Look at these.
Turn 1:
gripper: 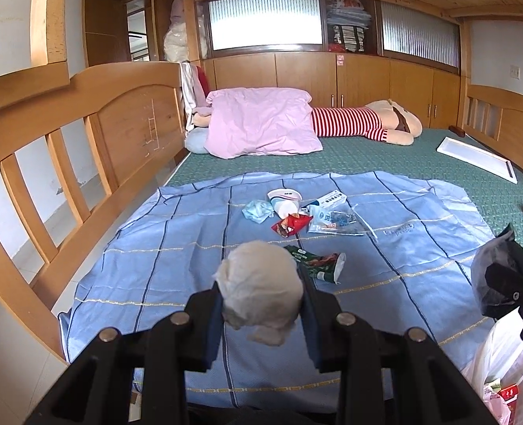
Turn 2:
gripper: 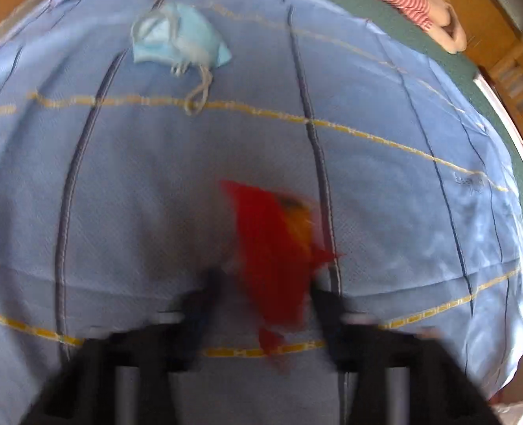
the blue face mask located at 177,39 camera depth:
15 cm
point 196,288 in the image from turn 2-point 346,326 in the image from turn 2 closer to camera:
point 346,326 in the image from turn 2
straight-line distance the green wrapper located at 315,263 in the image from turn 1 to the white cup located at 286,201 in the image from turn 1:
21 cm
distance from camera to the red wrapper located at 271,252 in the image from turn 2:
13 cm
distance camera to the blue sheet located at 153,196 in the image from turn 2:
13 cm
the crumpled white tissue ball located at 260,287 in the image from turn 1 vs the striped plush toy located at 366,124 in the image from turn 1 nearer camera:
the crumpled white tissue ball
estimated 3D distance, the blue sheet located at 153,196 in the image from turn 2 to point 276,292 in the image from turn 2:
9 cm
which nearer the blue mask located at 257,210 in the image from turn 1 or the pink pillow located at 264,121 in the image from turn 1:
the blue mask
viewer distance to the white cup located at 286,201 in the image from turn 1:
59 cm
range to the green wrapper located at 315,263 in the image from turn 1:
42 cm
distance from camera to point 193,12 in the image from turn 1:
107 cm
